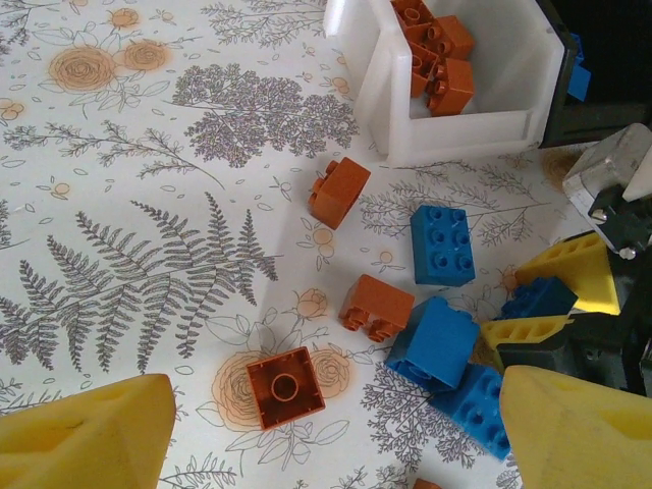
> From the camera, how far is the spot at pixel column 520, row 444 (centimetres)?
8.6
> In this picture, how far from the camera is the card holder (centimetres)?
Not in frame
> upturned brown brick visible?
Yes
